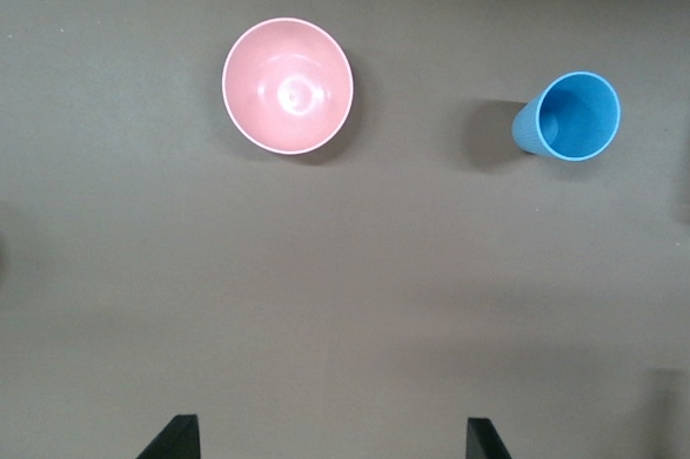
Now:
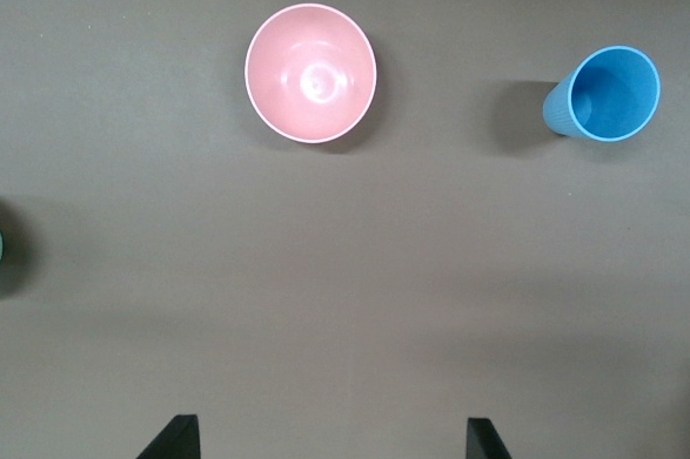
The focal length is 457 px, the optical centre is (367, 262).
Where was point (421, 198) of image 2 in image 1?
[395, 211]
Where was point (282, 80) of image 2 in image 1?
[259, 91]
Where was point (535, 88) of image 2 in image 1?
[505, 108]
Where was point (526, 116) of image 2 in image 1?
[496, 134]
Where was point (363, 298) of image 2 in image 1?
[337, 309]
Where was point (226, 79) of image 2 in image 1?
[202, 88]
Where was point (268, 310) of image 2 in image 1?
[241, 320]
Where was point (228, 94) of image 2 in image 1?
[204, 103]
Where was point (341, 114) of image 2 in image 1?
[317, 127]
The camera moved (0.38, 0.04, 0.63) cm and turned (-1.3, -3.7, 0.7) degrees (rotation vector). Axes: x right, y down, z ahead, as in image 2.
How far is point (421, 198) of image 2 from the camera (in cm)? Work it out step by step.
In image 1: (395, 211)
Lens distortion: small
With the camera's turn undone = (395, 211) rotated by (1.3, 3.7, -0.7) degrees = (424, 200)
Shift in x = 424 - 421 = 3 px, too small to triangulate
Estimated depth ≈ 54.0 cm
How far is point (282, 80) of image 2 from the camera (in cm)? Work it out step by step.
In image 1: (259, 91)
Lens distortion: small
With the camera's turn undone = (259, 91) rotated by (1.3, 3.7, -0.7) degrees = (287, 83)
Shift in x = 287 - 282 = 5 px, too small to triangulate
Estimated depth ≈ 49.7 cm
